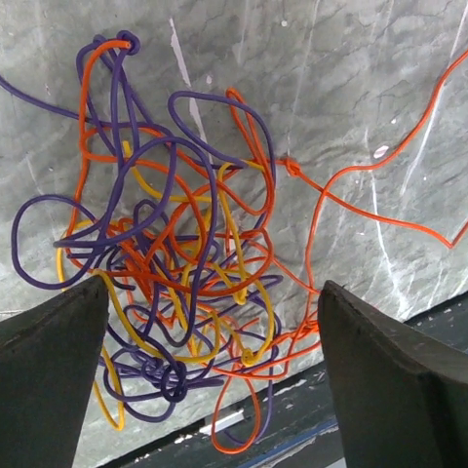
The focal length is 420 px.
<question>Relative to my gripper, is the small knot at (126, 36) on the left or the right?</question>
<answer>Left.</answer>
<question>how far do the fingers have to go forward to get to the small knot at (126, 36)
Round it.</question>
<answer>Around 6 cm.</answer>
